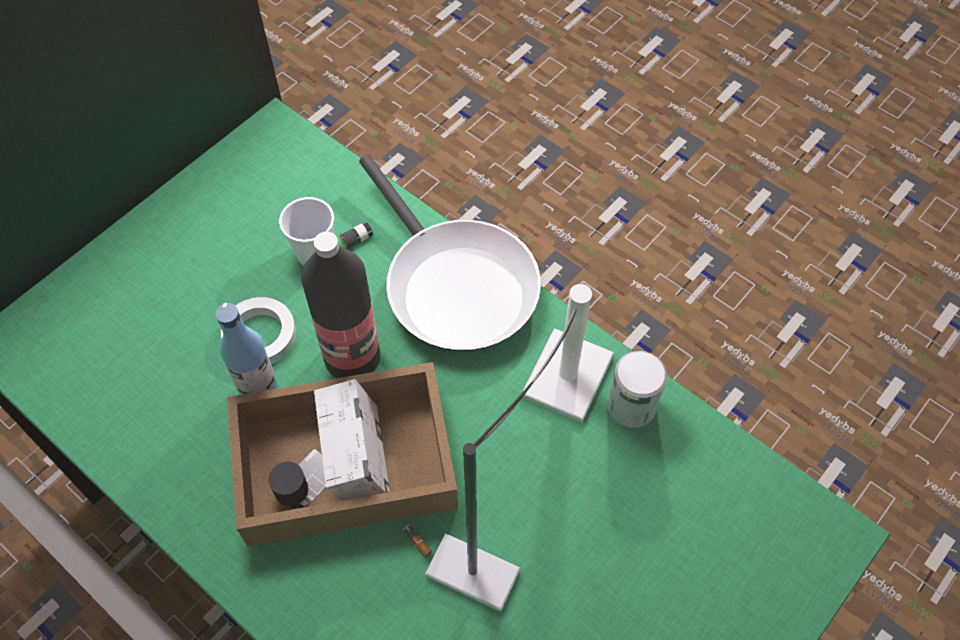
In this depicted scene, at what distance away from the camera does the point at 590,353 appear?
156.7 centimetres

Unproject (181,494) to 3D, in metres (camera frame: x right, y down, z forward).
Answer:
(-0.430, 0.251, 1.468)

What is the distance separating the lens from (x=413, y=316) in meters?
1.614

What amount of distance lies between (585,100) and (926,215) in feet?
3.016

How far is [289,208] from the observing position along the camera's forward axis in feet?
5.298

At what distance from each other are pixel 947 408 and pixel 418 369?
4.587ft

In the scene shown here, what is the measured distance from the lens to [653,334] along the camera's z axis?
7.825ft

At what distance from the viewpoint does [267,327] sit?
5.277ft

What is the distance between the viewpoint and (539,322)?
161.2 cm

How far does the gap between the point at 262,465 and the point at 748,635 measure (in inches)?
28.32

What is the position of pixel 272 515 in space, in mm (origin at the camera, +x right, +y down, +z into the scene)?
(-280, 263, 1374)

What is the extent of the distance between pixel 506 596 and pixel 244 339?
0.499 m

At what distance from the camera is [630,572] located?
1409 millimetres

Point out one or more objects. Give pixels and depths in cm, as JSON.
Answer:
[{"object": "bottle", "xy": [341, 308], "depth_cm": 137.6}, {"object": "cylinder", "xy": [288, 483], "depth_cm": 142.3}]

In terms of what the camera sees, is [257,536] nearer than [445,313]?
Yes

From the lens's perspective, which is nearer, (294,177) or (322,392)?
(322,392)

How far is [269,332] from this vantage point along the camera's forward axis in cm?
160.4

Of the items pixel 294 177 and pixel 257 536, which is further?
pixel 294 177
